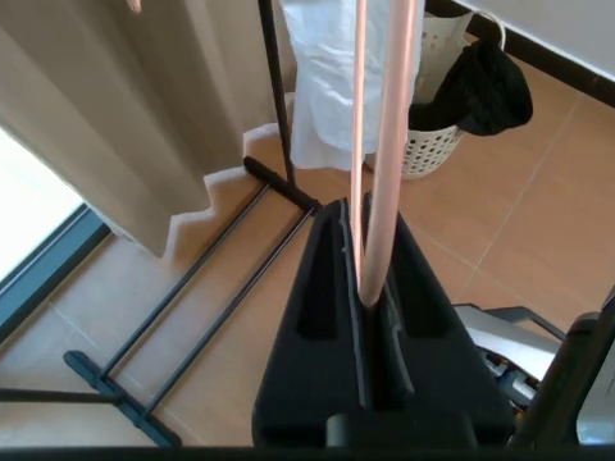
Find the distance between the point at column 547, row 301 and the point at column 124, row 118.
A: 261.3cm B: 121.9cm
B
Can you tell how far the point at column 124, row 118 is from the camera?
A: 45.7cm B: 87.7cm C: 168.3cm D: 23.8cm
B
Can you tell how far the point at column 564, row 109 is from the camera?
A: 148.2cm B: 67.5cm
A
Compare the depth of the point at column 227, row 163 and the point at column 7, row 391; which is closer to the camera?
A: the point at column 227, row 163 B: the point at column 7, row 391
B
